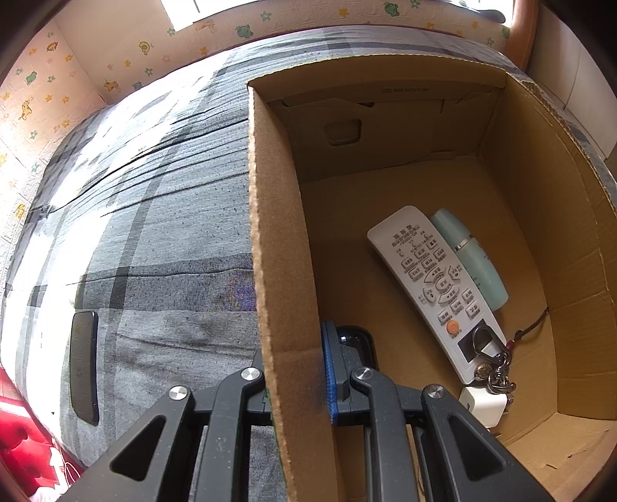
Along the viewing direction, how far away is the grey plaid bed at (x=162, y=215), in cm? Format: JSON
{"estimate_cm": 25.7}
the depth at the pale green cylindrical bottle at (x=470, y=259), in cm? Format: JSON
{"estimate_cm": 14.0}
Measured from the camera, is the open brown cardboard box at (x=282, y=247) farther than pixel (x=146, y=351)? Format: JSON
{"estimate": false}
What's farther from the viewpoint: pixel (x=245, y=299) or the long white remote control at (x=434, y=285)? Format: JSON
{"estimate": "pixel (x=245, y=299)"}
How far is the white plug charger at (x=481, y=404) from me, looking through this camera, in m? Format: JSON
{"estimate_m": 0.099}
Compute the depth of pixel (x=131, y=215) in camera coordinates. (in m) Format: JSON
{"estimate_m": 0.273}
